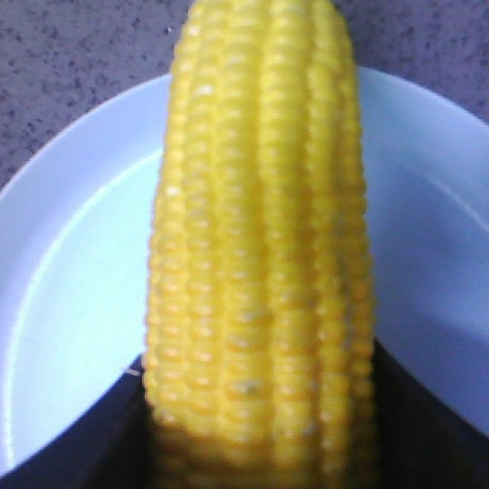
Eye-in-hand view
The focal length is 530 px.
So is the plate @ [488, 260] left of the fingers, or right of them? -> Right
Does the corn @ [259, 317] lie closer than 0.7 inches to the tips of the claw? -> No
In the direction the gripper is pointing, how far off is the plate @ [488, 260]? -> 3.3 centimetres
